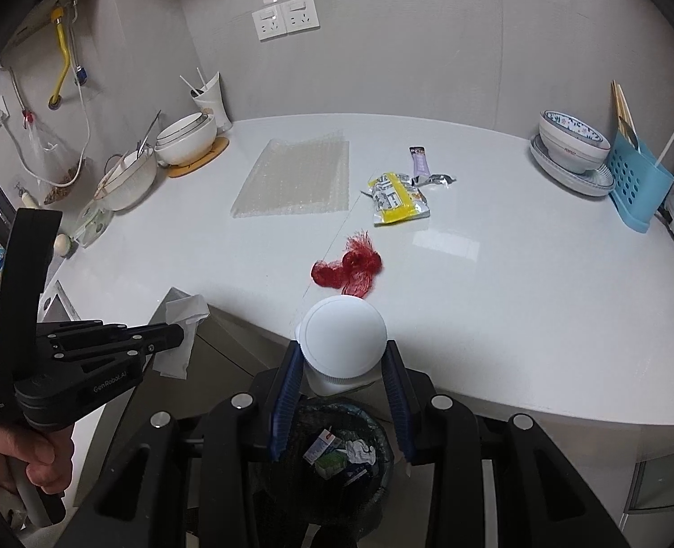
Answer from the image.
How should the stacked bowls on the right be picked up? Gently, keeping them level and steady
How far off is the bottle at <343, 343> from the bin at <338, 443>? Approximately 682 mm
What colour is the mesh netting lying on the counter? Red
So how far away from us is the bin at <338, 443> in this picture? Approximately 643 mm
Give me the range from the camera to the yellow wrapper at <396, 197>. Approximately 345 mm
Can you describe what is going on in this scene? A gripper is holding a white, round-topped container above an open trash bin at the edge of a white kitchen counter. Some packaging and netting lie on the counter, with bowls and utensil holders toward the back and sides. A hand is visible at the left, next to another black gripper holding a piece of white tissue-like material.
